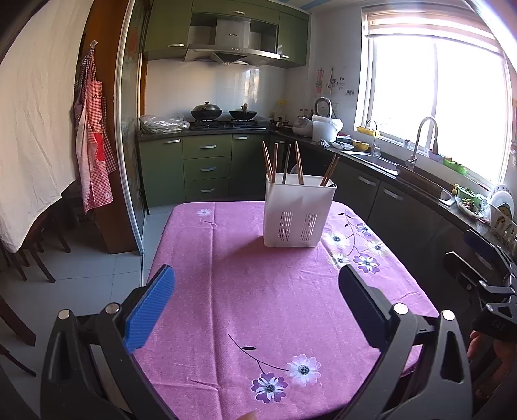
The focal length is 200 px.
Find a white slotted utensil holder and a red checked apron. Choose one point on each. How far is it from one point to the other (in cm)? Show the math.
White slotted utensil holder: pixel (299, 213), depth ≈ 40.9 cm
Red checked apron: pixel (94, 145), depth ≈ 80.4 cm
Gap across the image ≈ 108.1 cm
Depth gap = 80.4 - 40.9 = 39.5 cm
Straight-line distance = √(gap across the image² + depth gap²) = √(108.1² + 39.5²) = 115.1 cm
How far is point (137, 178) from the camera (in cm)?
149.4
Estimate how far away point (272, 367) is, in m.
0.217
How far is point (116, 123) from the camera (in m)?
0.862
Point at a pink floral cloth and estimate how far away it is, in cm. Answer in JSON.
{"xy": [258, 297], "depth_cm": 32.9}
